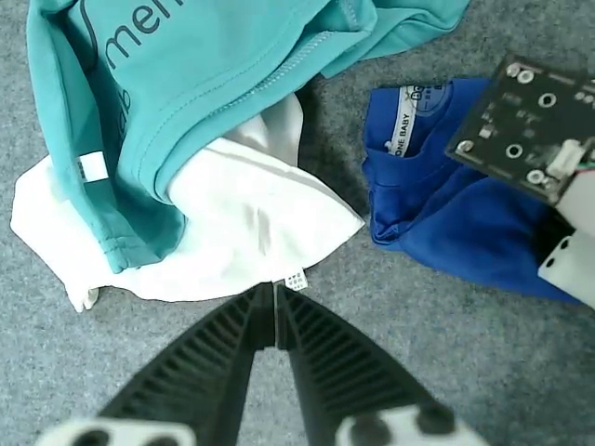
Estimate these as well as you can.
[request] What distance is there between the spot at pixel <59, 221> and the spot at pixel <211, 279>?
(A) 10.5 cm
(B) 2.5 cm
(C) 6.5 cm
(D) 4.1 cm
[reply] (A)
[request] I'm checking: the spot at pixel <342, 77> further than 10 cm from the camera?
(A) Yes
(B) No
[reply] (A)
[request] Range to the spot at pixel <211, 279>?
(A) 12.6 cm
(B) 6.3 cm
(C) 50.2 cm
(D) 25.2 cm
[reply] (D)
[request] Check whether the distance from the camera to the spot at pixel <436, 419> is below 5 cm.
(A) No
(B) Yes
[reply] (A)
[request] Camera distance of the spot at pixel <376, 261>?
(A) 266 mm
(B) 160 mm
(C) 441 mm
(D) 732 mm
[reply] (A)
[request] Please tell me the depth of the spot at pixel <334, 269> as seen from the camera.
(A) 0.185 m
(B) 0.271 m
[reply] (B)
